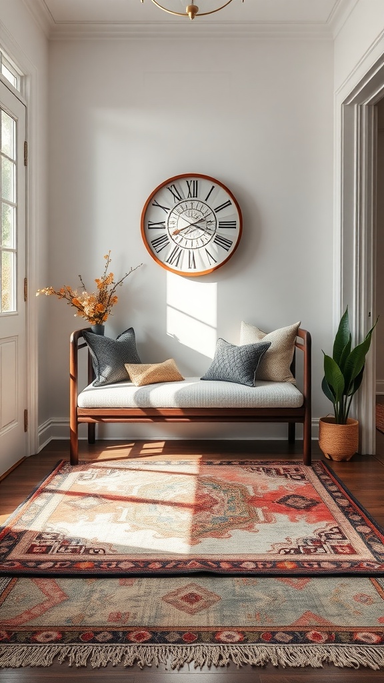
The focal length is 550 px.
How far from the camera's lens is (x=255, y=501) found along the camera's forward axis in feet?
9.55

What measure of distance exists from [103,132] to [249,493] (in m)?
2.87

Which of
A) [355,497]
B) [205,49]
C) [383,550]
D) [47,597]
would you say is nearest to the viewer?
[47,597]

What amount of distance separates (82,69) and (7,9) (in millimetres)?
934

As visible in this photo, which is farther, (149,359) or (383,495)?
(149,359)

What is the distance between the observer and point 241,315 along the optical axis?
4246 millimetres

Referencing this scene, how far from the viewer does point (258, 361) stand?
375cm

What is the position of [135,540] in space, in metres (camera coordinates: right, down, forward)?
(-0.25, 0.89, 2.45)

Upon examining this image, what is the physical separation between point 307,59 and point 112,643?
4.06m

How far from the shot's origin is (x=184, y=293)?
4242mm

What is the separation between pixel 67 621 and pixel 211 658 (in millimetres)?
505

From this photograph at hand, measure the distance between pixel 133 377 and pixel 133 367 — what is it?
8cm

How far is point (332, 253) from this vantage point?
420 cm

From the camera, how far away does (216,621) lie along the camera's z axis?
183 centimetres

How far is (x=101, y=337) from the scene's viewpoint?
3830mm

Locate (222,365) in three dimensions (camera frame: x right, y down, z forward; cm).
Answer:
(21, 17, 383)

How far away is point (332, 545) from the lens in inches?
94.7

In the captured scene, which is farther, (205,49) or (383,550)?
(205,49)

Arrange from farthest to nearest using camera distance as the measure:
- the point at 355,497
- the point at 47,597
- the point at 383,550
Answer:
1. the point at 355,497
2. the point at 383,550
3. the point at 47,597

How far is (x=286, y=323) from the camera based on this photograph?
14.0ft

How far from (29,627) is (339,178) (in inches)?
136

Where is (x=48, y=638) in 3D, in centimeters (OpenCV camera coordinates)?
(-46, 94, 175)
